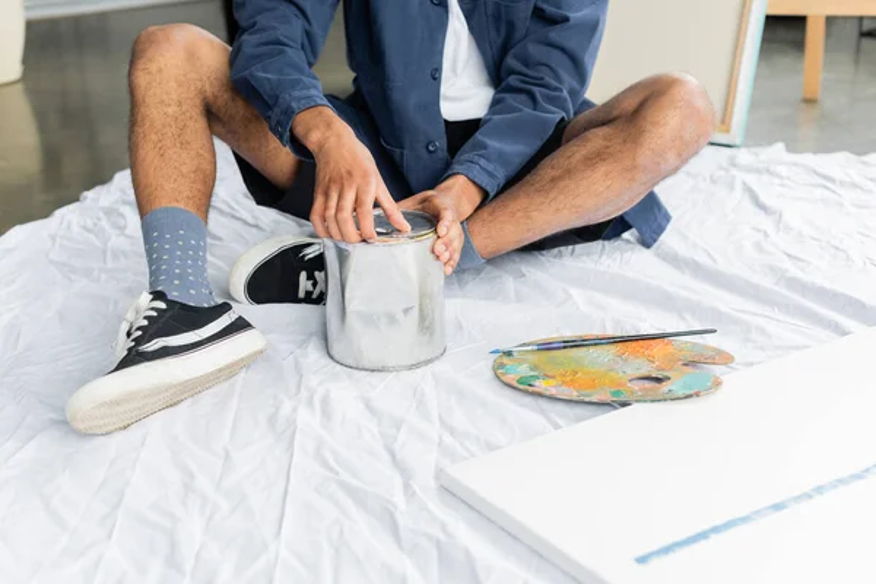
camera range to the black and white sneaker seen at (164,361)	208 centimetres
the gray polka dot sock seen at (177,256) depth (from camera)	223 centimetres
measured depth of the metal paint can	215 centimetres
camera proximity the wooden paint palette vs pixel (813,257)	the wooden paint palette
